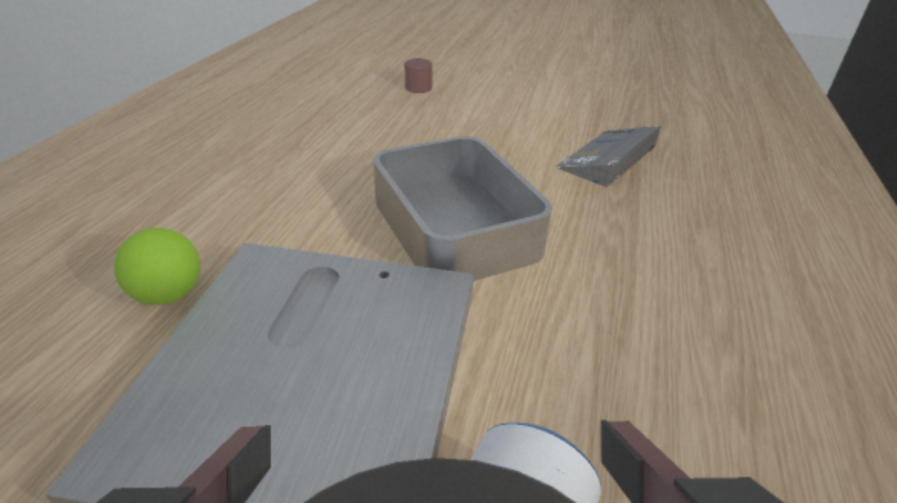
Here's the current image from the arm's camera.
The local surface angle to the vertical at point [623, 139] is 67 deg.
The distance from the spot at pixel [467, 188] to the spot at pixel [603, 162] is 12 cm.
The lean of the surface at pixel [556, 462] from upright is 74 deg.
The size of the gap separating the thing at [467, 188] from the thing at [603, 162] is 7 cm.
